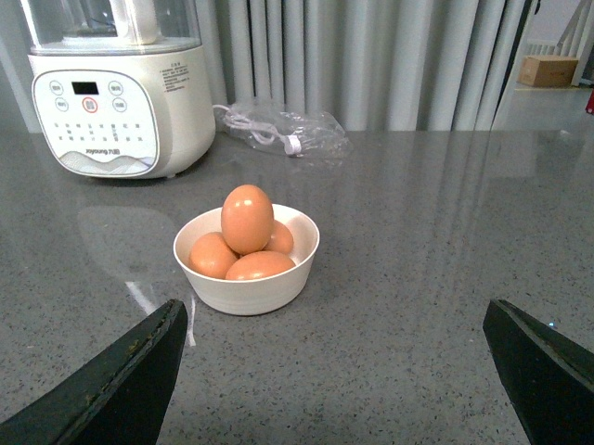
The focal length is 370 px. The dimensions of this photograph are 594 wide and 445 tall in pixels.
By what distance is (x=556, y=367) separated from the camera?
74mm

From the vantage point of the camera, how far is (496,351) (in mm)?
95

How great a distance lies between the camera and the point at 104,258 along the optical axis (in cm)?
35.9

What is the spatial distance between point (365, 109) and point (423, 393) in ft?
1.935

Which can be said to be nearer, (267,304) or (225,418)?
(225,418)

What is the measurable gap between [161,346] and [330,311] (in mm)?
217

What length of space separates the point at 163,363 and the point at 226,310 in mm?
196

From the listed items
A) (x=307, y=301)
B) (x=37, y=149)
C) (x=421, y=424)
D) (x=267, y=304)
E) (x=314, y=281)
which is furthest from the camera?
(x=37, y=149)

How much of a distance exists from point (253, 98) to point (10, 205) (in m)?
0.420

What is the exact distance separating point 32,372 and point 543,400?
11.47 inches

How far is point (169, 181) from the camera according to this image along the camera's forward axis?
0.518m

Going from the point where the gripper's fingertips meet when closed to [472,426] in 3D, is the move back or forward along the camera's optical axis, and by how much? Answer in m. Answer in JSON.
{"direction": "forward", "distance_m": 0.109}

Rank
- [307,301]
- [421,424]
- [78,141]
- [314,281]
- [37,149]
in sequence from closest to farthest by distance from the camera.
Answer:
[421,424] < [307,301] < [314,281] < [78,141] < [37,149]

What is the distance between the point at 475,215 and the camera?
423 mm

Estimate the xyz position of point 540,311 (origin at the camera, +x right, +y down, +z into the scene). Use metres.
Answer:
(0.190, 0.066, 0.287)

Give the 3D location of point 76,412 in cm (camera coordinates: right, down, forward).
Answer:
(-3.8, 3.2, 6.3)

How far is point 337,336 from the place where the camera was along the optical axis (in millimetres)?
269

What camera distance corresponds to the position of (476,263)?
343 mm

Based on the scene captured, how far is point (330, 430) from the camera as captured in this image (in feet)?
0.687

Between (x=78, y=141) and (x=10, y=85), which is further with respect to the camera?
(x=10, y=85)

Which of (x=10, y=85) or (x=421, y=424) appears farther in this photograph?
(x=10, y=85)

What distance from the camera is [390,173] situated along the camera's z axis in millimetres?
535

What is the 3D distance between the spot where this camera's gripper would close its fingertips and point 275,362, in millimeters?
167

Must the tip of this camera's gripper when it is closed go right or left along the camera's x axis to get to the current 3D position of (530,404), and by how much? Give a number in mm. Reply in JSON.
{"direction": "right", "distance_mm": 45}

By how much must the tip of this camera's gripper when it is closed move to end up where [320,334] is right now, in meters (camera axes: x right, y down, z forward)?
(0.009, 0.056, 0.171)

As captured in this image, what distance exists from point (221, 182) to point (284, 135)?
14.9 cm

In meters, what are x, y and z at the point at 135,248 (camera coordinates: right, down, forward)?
(-0.165, 0.022, 0.373)
